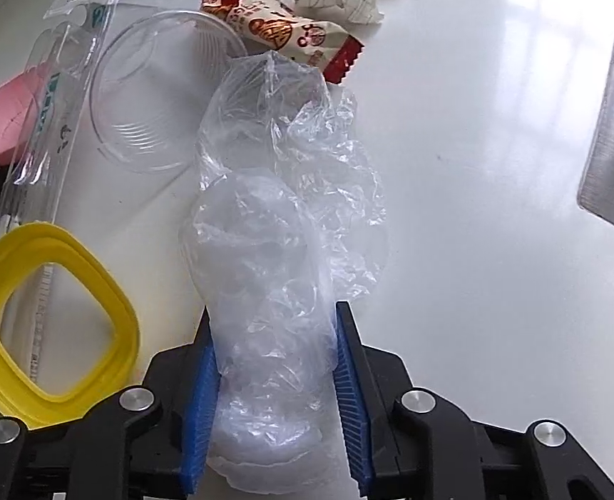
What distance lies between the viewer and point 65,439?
69 mm

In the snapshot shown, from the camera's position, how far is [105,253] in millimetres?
180

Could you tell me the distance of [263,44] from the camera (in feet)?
0.56

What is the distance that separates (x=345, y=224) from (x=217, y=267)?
44mm

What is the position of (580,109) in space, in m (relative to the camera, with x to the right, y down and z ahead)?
(0.121, -0.058, 0.158)

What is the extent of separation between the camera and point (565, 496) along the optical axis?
5.3 cm

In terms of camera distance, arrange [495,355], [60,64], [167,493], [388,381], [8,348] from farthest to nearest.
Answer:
1. [60,64]
2. [8,348]
3. [495,355]
4. [388,381]
5. [167,493]

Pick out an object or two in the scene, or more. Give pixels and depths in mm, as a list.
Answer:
- crumpled plastic bag [281, 230]: 103 mm
- counter [488, 158]: 159 mm

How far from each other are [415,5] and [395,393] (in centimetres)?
20.2

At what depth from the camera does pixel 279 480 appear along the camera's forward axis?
0.347 ft

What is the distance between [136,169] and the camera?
19.4 cm

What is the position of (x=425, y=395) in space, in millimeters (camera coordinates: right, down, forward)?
(23, 28, 80)

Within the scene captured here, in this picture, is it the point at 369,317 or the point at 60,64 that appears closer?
the point at 369,317

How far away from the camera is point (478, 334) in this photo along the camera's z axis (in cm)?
13.5

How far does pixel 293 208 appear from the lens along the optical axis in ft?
0.35

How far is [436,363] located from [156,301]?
107 mm

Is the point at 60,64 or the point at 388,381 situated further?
the point at 60,64
